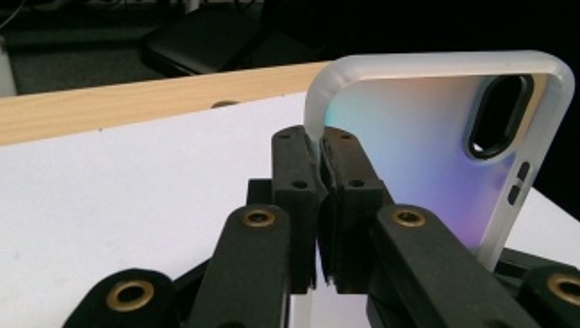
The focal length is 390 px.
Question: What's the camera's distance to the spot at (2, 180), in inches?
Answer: 11 in, roughly.

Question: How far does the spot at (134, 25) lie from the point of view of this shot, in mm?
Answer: The spot at (134, 25) sits about 1792 mm away.

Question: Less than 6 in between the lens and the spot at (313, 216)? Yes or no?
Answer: yes

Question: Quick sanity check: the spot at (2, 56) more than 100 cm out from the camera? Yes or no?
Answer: yes

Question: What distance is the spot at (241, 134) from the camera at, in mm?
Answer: Close to 379 mm.

